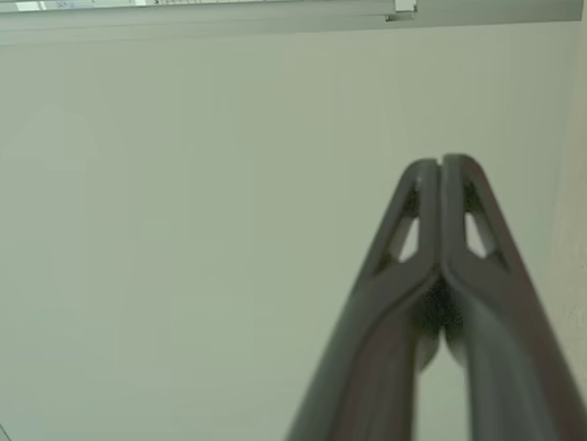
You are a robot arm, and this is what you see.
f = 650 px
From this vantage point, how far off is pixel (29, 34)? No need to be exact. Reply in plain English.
In camera coordinates, pixel (29, 34) has a depth of 70 centimeters.

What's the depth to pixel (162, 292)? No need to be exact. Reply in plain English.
Along the camera's viewing axis, pixel (162, 292) is 90 centimeters out.

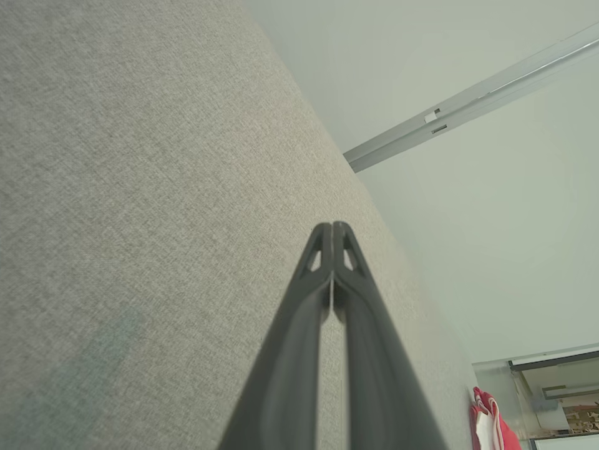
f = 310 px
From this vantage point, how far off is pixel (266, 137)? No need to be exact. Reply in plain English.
In camera coordinates, pixel (266, 137) has a depth of 28 centimeters.

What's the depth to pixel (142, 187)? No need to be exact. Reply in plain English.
Along the camera's viewing axis, pixel (142, 187) is 17 centimeters out.

